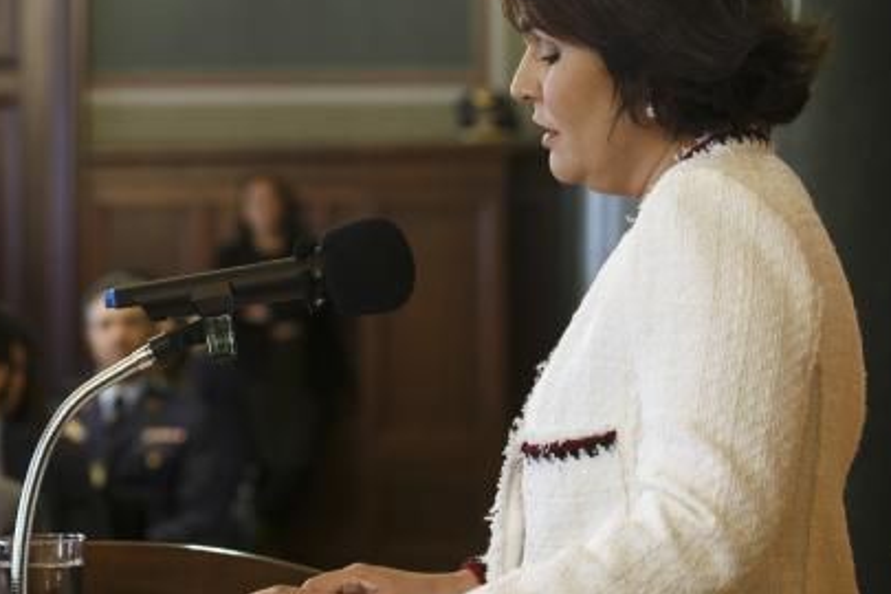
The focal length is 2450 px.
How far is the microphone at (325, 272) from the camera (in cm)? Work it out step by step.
Edges: (105, 291), (415, 285)
True size across the view ≈ 23.5 cm
Size in the image = √((415 − 105)² + (291 − 285)²) = 310 px
Distance = focal length × true size ÷ size in the image = 2450 × 23.5 ÷ 310 = 185.7 cm
